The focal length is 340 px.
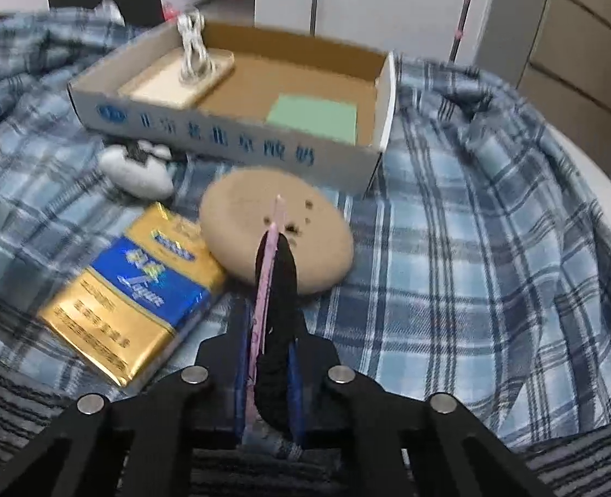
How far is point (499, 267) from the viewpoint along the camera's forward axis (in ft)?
0.651

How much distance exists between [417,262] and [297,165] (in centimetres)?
9.4

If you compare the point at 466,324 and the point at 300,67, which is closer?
the point at 466,324

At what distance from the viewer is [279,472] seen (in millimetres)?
98

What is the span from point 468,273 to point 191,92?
0.869 feet

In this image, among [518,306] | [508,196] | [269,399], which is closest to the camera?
[269,399]

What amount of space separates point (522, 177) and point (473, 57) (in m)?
1.291

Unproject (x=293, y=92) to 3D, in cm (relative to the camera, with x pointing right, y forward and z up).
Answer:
(-0.8, 28.6, 14.2)

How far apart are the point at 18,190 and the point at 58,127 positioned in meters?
0.084

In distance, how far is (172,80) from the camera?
0.902 ft

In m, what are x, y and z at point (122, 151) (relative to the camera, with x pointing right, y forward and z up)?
(-0.101, 0.162, 0.054)

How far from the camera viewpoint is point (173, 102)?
0.254 metres

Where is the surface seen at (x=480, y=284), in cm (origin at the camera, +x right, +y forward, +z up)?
(11.0, 19.0, -2.4)

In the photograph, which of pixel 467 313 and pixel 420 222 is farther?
pixel 420 222

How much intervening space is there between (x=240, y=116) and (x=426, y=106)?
185 millimetres

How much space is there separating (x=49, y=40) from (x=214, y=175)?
28.4 centimetres

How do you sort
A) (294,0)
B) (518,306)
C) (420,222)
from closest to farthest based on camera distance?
(518,306), (420,222), (294,0)

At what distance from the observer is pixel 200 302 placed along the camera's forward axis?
0.467 feet

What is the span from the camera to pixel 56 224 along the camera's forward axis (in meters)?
0.165

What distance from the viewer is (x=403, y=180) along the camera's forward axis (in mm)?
236

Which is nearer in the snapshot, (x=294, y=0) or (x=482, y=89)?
(x=482, y=89)

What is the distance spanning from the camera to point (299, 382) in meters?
0.083

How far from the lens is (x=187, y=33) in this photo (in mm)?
274
